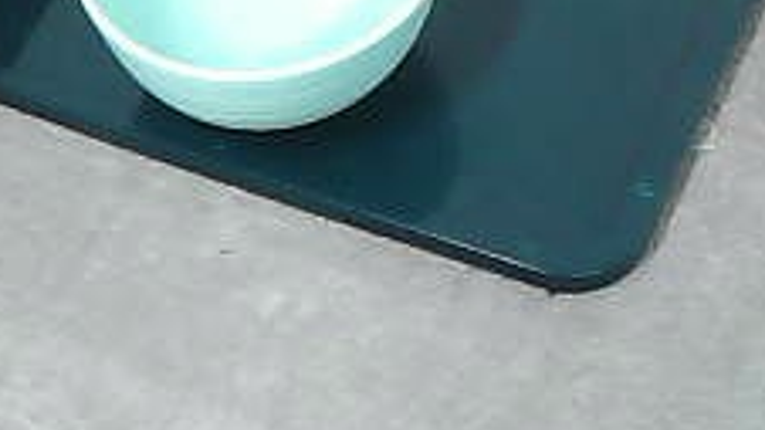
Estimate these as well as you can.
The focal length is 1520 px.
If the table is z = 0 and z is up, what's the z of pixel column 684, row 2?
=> Approx. 0.000 m
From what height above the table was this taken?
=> Approx. 0.408 m
